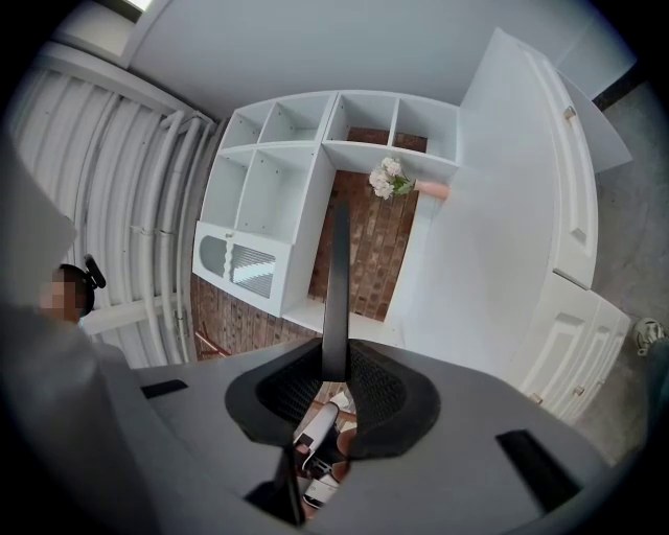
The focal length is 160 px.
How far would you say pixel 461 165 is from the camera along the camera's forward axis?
394mm

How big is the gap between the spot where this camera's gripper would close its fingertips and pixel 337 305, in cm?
2.4

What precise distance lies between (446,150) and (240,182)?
113.6cm

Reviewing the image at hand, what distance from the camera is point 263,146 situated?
1.910 ft

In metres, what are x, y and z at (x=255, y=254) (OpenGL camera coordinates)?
(-0.333, 0.034, -0.610)

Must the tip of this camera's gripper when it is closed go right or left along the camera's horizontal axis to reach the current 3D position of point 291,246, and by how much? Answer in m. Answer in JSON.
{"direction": "left", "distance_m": 0.157}

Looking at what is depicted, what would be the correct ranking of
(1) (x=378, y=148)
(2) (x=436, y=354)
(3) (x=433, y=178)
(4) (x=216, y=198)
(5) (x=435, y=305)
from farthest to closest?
1. (4) (x=216, y=198)
2. (3) (x=433, y=178)
3. (1) (x=378, y=148)
4. (5) (x=435, y=305)
5. (2) (x=436, y=354)

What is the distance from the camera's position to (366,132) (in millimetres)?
729

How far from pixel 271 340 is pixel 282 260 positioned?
30.10 inches

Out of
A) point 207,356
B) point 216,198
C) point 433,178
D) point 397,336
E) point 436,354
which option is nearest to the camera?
point 436,354

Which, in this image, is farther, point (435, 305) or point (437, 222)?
point (437, 222)

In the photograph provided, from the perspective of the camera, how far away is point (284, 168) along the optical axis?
0.79 metres

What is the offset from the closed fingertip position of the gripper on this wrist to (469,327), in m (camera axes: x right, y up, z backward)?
(0.269, -0.074, -0.136)

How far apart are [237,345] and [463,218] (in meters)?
1.63

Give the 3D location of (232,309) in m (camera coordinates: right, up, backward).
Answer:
(-0.820, -0.373, -1.094)

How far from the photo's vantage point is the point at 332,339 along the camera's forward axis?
3.88 inches

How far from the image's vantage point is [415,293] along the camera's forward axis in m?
0.64

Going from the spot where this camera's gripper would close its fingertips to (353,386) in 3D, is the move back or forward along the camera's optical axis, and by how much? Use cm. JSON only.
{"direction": "back", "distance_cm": 2.2}

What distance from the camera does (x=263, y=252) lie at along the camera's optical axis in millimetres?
592

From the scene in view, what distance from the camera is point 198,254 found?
71.4 centimetres

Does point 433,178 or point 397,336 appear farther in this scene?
point 397,336

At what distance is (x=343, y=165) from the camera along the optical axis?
26.44 inches

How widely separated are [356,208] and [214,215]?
82.1 cm

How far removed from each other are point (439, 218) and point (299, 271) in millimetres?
618

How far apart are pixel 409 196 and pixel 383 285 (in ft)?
1.59

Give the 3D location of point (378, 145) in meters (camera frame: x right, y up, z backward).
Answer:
(0.149, 0.410, -0.470)

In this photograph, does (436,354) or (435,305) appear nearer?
(436,354)
